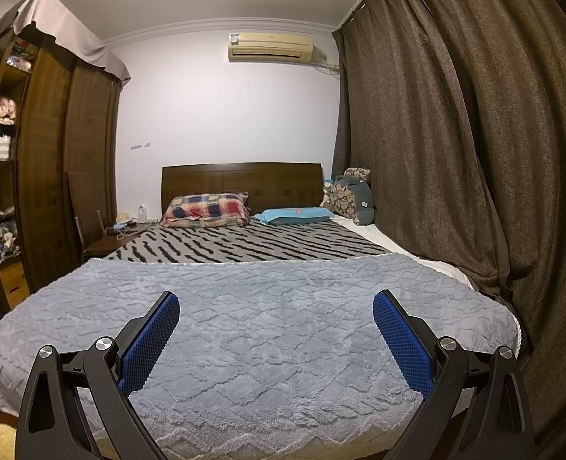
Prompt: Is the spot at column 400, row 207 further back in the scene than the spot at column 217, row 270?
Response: yes

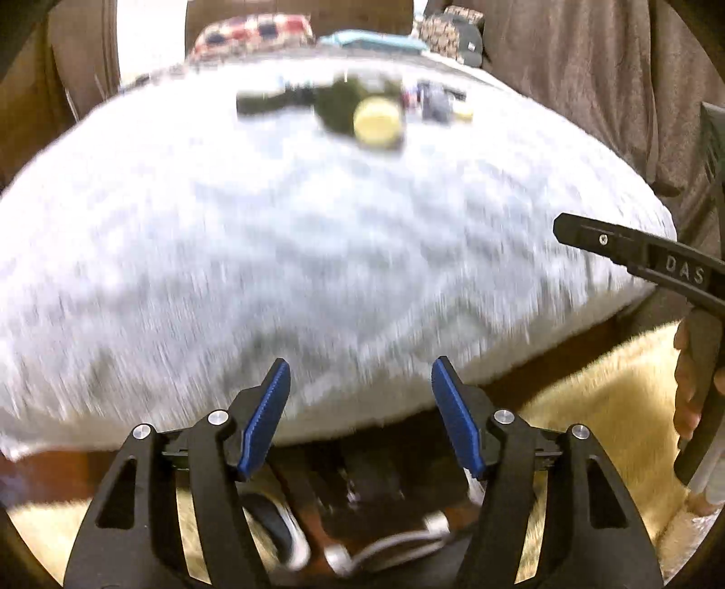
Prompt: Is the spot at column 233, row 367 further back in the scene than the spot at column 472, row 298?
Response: no

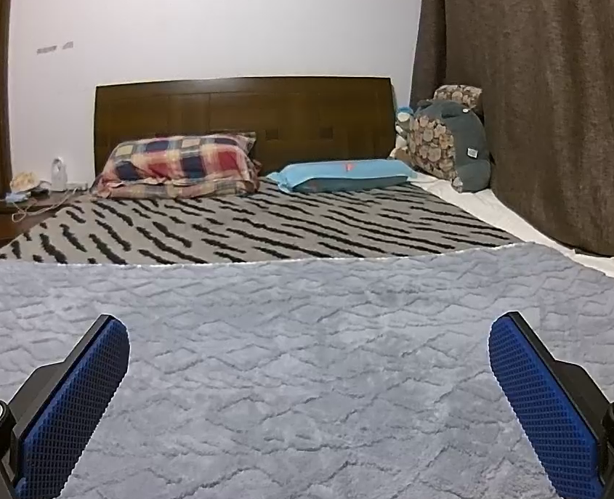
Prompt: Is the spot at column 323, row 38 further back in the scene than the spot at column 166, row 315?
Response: yes

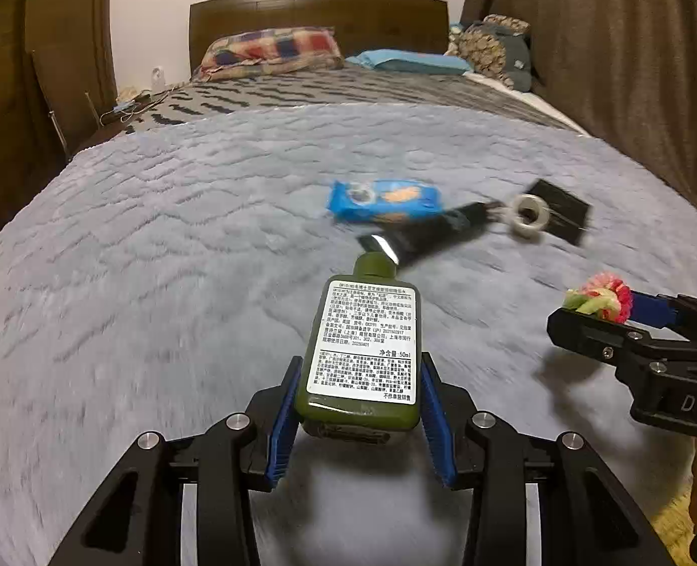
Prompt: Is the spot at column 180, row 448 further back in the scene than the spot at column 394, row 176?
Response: no

